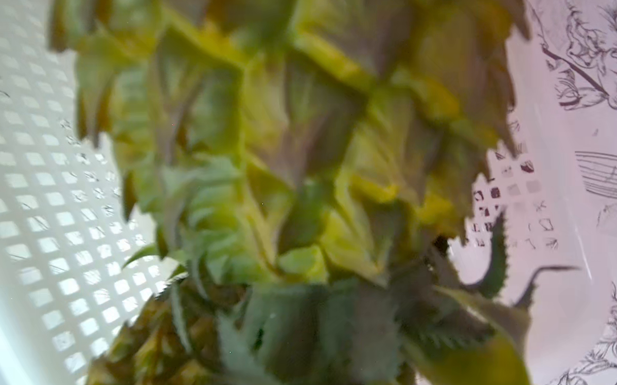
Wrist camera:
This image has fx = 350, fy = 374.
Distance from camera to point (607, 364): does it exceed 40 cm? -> nope
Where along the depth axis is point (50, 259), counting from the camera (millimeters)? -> 181 mm
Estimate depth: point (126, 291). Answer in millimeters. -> 212 mm
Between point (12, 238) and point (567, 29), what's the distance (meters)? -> 0.382 m
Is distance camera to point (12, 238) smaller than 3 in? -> nope
